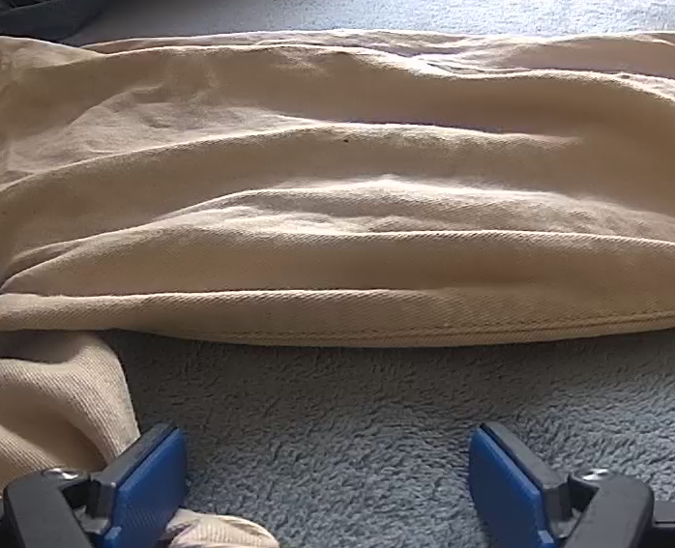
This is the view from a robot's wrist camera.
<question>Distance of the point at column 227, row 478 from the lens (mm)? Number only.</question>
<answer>156</answer>
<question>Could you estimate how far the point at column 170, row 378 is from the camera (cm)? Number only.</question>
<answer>18.0</answer>
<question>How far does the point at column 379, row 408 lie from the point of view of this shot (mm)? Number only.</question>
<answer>169</answer>
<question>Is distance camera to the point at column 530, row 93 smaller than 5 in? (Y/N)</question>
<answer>N</answer>
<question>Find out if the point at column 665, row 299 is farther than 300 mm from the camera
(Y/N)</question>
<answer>N</answer>
